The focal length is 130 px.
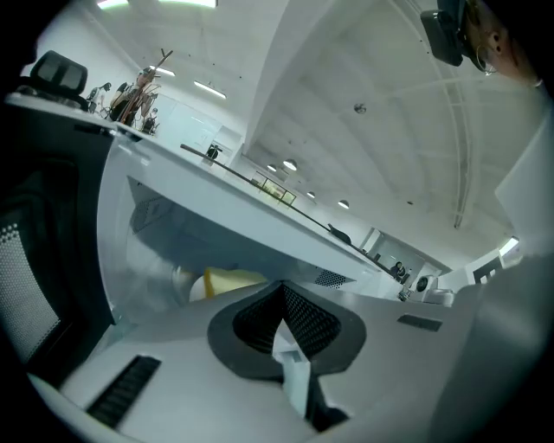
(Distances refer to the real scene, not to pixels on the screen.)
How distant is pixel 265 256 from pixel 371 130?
11.412 ft

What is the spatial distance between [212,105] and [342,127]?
158.27 inches

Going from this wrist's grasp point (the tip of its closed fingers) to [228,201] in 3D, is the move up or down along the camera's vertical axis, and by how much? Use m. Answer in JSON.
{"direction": "up", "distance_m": 0.066}

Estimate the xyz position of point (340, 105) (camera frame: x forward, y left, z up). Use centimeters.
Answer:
(205.6, -130.7, 239.8)

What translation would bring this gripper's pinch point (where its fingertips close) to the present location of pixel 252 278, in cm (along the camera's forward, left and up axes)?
(15.3, 6.3, -7.2)

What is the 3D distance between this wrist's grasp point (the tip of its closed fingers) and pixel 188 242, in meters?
0.295

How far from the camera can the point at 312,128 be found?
3.126 metres

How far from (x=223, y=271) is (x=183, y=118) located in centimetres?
492.5

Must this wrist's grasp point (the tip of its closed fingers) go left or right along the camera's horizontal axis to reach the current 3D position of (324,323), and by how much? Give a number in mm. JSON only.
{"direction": "right", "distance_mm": 19}

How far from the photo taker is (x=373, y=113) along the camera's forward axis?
5.934 ft

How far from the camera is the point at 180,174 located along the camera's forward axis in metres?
0.072

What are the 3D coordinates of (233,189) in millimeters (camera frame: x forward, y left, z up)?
(84, 30, 20)

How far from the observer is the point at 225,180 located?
3.30 inches

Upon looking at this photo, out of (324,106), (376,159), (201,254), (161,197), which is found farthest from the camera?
(376,159)

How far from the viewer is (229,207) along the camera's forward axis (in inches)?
3.45

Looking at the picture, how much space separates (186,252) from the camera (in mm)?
261

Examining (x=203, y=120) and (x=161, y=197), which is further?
(x=203, y=120)

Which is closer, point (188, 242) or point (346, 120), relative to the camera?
point (188, 242)

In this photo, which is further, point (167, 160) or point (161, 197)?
point (161, 197)

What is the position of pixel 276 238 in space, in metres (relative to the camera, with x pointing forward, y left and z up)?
(0.105, 0.001, -0.015)

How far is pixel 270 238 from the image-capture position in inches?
4.06

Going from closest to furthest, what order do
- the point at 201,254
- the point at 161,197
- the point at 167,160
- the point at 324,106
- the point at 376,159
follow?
the point at 167,160
the point at 161,197
the point at 201,254
the point at 324,106
the point at 376,159

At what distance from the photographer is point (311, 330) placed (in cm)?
7.0

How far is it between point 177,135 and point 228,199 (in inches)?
190.13

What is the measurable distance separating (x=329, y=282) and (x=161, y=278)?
283mm

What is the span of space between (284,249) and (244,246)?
0.885 feet

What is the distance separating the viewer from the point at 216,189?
81 millimetres
